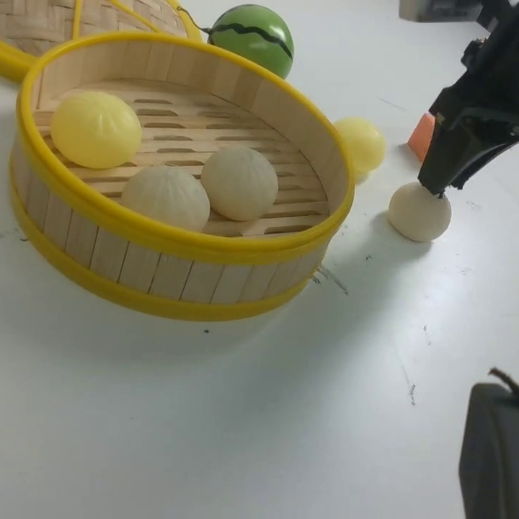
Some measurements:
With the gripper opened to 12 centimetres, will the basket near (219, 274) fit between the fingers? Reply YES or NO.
NO

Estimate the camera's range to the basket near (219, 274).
It's 0.371 metres away.

